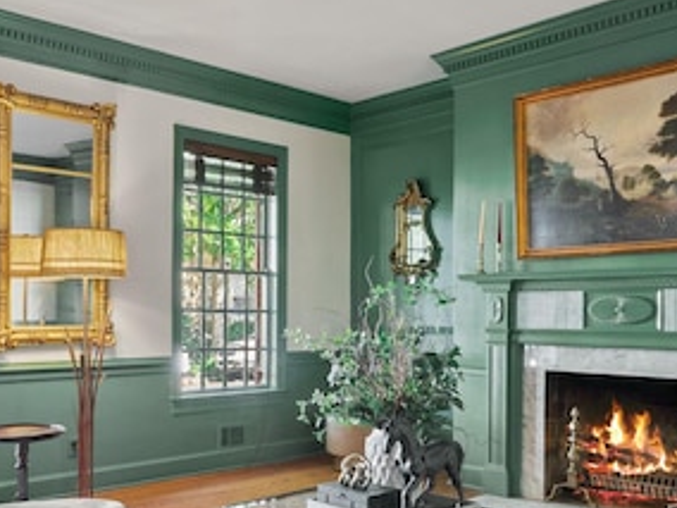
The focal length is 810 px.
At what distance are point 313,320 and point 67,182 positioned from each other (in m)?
2.37

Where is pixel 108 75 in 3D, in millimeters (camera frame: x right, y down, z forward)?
(-1497, -1145, 5220)

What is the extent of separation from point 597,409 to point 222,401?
2.54 meters

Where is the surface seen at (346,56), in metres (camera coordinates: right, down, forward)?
(0.04, -1.32, 5.62)

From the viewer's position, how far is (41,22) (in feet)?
15.9

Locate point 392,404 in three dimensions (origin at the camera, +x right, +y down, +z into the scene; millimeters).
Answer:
(193, 561, 2972)

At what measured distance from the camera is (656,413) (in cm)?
476

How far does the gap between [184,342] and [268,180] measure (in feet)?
4.79

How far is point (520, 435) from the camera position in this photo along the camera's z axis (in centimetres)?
506

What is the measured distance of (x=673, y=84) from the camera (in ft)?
15.0

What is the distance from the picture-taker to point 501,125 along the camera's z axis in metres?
5.33

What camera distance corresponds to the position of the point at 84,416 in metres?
4.36

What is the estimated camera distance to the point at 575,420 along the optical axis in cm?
503

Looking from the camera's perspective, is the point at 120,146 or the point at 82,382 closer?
the point at 82,382

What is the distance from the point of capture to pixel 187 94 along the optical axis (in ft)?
18.6

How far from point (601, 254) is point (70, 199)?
10.5 ft

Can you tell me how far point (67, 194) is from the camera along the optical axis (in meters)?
4.93

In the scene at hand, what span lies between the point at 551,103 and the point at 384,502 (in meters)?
3.07

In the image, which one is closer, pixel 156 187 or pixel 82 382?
pixel 82 382

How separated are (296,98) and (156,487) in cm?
316

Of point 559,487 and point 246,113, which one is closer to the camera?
point 559,487
